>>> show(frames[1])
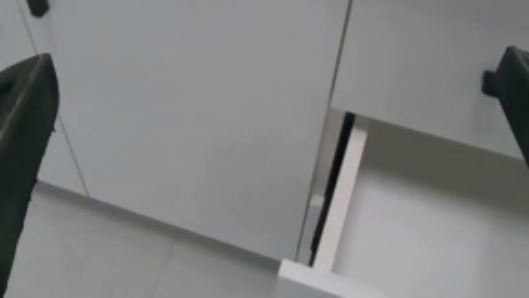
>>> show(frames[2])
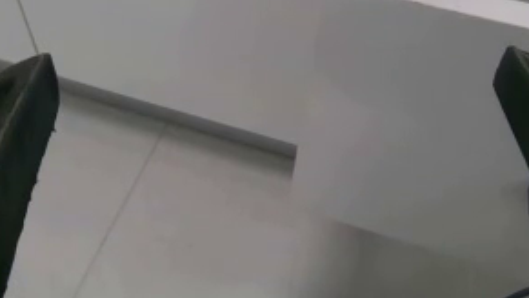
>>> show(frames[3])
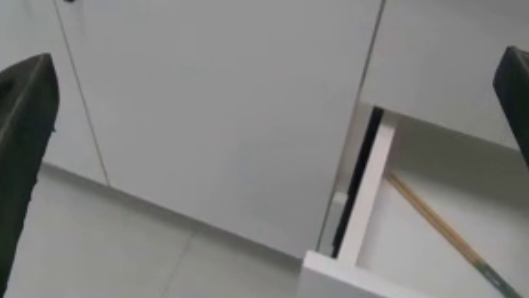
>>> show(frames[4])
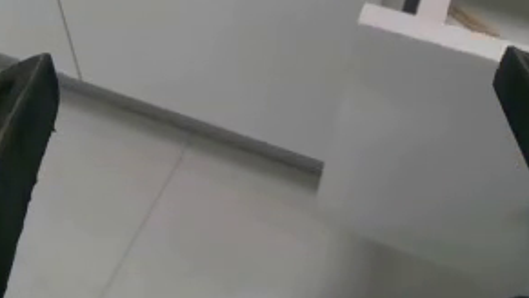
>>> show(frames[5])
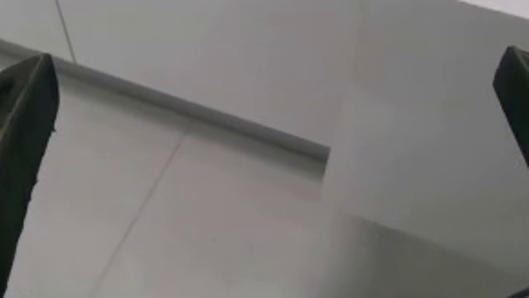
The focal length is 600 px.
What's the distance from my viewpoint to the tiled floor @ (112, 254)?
Roughly 76.4 centimetres from the viewpoint.

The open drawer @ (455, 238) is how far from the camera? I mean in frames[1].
That's 79.9 centimetres.

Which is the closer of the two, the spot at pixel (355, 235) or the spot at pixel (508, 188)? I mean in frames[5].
The spot at pixel (508, 188) is closest.

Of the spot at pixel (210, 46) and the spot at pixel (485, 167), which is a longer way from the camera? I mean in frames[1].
The spot at pixel (485, 167) sits farther back.

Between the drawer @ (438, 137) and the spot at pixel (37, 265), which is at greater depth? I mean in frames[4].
Looks like the spot at pixel (37, 265).

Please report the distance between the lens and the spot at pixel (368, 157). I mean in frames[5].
38.7 centimetres or so.

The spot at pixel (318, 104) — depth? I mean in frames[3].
Estimated at 70.4 centimetres.

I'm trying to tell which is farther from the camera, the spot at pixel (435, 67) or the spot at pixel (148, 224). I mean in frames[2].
The spot at pixel (148, 224).

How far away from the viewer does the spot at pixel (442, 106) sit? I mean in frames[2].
That's 32.0 centimetres.

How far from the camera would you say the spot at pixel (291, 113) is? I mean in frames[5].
It's 71.3 centimetres away.

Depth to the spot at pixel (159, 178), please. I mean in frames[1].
93.0 centimetres.

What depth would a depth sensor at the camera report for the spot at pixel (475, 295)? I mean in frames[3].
74.8 centimetres, roughly.

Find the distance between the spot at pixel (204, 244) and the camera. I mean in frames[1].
115.3 centimetres, roughly.

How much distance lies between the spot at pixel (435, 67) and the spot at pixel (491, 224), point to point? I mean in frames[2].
~13.5 centimetres

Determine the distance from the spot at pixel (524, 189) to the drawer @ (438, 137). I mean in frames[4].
Around 6.2 centimetres, point to point.

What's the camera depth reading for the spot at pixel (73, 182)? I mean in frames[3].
Estimated at 118.6 centimetres.

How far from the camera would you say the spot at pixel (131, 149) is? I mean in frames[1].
Roughly 88.8 centimetres.

